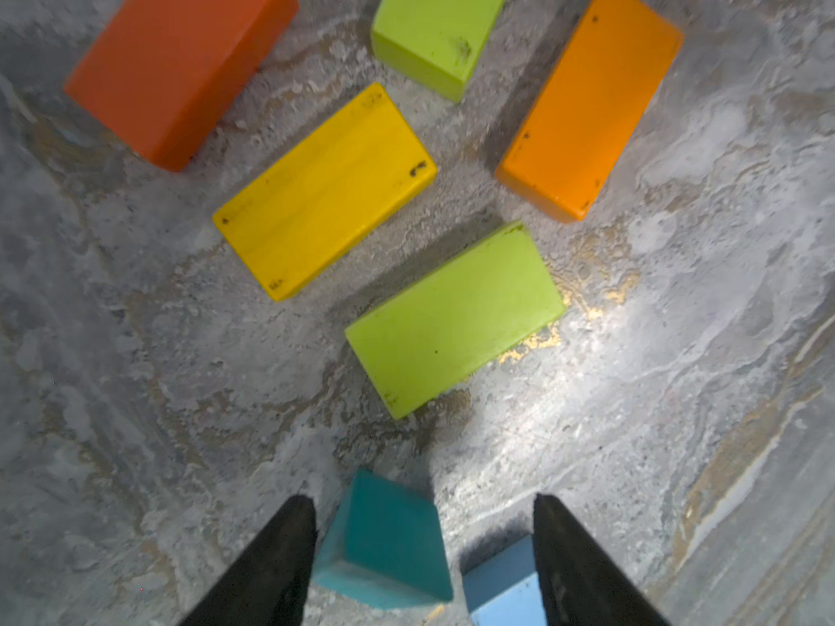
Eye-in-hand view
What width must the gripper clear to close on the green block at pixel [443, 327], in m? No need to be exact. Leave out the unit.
0.03

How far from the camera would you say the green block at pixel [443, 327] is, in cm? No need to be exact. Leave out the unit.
11

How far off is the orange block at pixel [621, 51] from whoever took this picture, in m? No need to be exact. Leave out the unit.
0.11

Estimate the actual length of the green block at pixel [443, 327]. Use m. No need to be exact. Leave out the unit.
0.06

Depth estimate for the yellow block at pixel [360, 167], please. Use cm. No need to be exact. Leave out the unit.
11

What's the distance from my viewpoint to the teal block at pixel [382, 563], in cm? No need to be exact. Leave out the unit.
10

